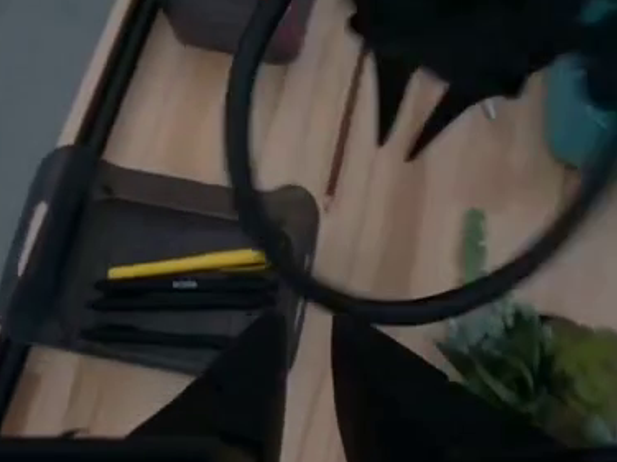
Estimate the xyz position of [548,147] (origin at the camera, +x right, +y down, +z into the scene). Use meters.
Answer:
(0.207, -0.072, 0.480)

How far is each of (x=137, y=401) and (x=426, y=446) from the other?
372 millimetres

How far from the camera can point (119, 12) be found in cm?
47.5

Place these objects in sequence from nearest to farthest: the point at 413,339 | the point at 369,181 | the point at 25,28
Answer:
the point at 413,339 → the point at 369,181 → the point at 25,28

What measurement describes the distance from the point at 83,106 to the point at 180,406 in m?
0.44

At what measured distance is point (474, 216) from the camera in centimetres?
45.5

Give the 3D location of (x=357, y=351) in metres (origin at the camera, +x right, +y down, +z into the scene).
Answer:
(0.008, 0.019, 0.086)

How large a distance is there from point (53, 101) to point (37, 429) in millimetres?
1189

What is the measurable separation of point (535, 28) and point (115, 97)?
1.212 feet

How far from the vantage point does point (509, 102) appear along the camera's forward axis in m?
0.49

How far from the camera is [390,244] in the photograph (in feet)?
1.46

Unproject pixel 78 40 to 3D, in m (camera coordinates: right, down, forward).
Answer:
(-0.628, -0.520, 1.416)

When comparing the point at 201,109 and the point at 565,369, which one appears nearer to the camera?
the point at 565,369

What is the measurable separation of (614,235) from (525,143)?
10.6cm

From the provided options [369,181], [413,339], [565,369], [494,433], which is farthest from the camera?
[369,181]

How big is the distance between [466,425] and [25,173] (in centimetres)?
143.3

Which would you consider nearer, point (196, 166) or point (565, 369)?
point (565, 369)

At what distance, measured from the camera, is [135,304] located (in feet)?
1.31

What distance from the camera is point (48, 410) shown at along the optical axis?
0.38 metres

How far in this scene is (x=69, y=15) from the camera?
1438mm

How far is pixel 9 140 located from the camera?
131.0 centimetres

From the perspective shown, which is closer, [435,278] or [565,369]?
[565,369]

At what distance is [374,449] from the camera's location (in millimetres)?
79
